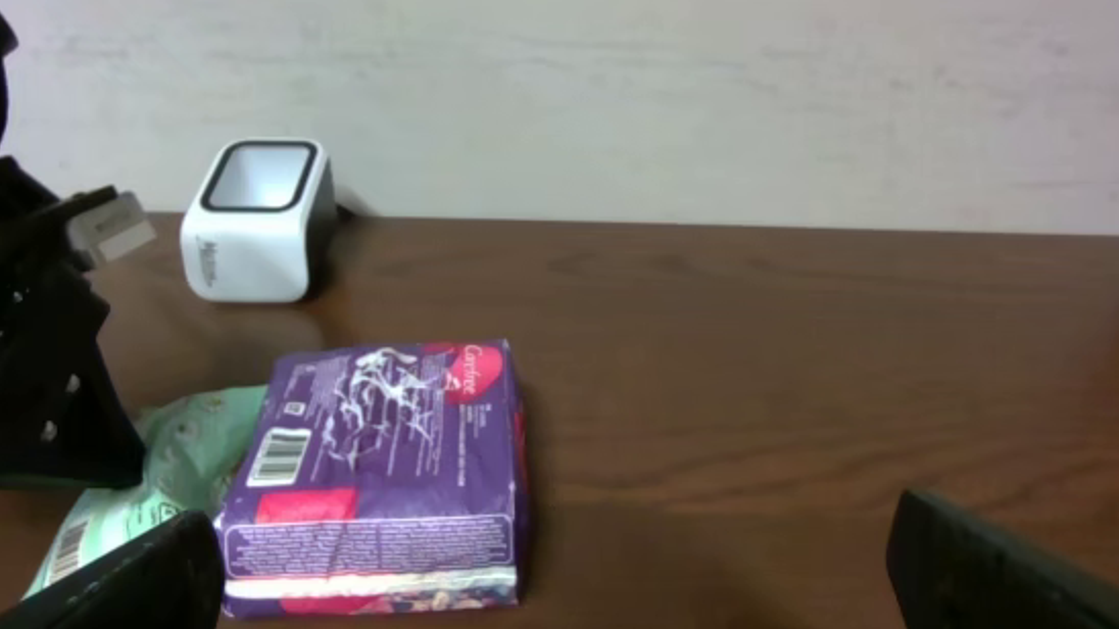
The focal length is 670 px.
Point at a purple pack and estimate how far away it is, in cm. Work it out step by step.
Location: (372, 519)
Edges: (234, 484), (526, 473)
Size in the image = sqrt((526 - 234)^2 + (484 - 473)^2) = 292 px
True size ≈ 11.2 cm
Distance from the camera = focal length * true size / size in the image = 670 * 11.2 / 292 = 25.7 cm
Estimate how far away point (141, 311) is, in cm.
46.7
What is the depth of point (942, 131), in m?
0.55
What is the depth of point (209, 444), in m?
0.29
